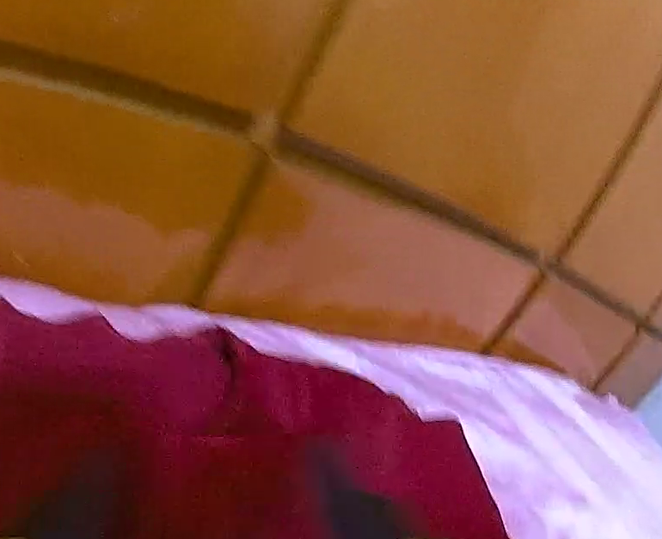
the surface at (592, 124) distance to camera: 45.5 centimetres
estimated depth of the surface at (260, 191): 36.5 centimetres
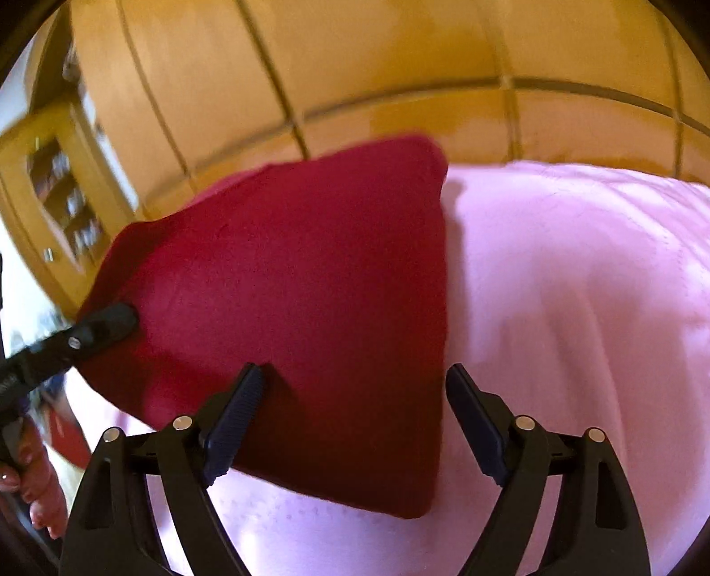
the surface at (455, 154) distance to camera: 39.1 centimetres
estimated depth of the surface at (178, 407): 10.7 centimetres
